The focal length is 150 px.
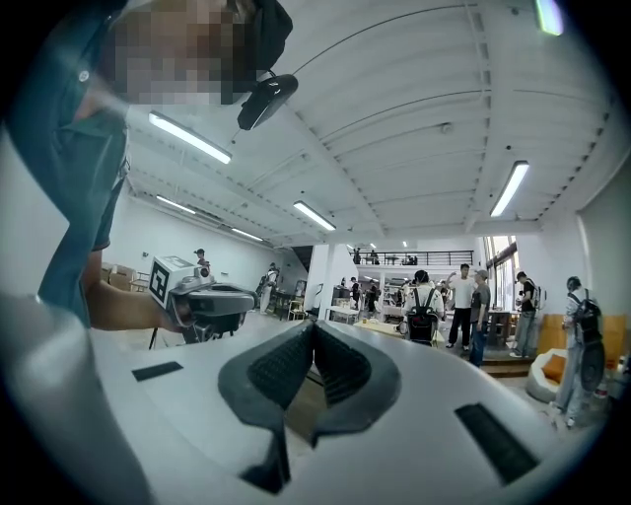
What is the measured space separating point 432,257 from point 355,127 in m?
6.101

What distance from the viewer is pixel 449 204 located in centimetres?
204.2

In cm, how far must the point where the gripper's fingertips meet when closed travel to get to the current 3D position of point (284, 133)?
199.7

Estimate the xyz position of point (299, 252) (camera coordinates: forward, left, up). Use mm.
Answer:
(5499, 695, -131)

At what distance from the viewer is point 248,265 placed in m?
5.161

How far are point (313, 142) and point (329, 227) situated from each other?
1.939 metres

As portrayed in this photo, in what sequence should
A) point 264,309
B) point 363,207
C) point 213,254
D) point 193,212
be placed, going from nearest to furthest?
point 363,207 < point 193,212 < point 213,254 < point 264,309

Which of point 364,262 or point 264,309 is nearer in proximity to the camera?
point 264,309

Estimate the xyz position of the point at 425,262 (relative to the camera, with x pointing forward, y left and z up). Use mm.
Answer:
(5322, -4483, -598)

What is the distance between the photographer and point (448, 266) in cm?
479.4

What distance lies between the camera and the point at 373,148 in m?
1.485

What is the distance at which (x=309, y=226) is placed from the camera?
4.211 meters

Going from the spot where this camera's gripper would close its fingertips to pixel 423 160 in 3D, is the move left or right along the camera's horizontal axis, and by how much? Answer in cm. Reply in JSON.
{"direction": "right", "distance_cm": 131.6}

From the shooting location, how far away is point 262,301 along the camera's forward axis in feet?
15.832

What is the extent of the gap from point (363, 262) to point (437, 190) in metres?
4.384

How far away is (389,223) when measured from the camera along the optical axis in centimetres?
324.5

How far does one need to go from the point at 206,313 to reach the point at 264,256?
5734 mm

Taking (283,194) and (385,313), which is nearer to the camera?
(283,194)

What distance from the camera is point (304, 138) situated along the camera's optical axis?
1350 millimetres

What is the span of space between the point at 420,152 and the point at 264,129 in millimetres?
1859

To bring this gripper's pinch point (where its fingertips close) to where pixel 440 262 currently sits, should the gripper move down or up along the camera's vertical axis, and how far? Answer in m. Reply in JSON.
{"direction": "down", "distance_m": 0.536}

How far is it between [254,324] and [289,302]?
1.415 meters

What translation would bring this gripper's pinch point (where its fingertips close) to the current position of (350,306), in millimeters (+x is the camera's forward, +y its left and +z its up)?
(3677, -895, -1511)

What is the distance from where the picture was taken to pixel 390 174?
181.2 centimetres

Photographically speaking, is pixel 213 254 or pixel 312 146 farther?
pixel 213 254

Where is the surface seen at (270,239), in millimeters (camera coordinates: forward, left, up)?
(5129, 1686, 335)

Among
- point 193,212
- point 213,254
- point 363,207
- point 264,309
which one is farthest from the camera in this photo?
point 264,309
